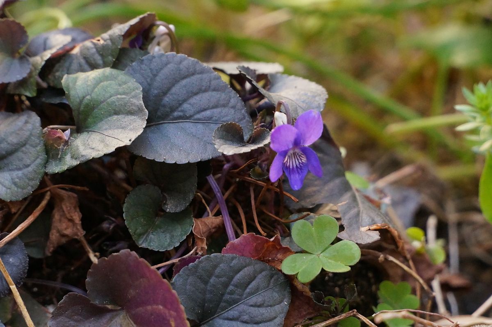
What is the Euclidean distance between the thin brown stem near column 400, row 265 and the small green sprout near column 319, row 249? Tell me briefly.
Straight line: 26 millimetres.
Does the gap between the lens and the heart-shaped leaf near column 183, row 108 exceed 300 millimetres?
no
Depth estimate for the thin brown stem near column 400, row 265, please. Tell me briefly.
Its depth is about 141 millimetres.
Taking 50 millimetres as the threshold, is the red-tinged leaf near column 260, row 249 beyond it from the camera?
yes
Is the dark purple leaf near column 54, row 40 located more distant from the camera compared to the purple violet flower?
yes
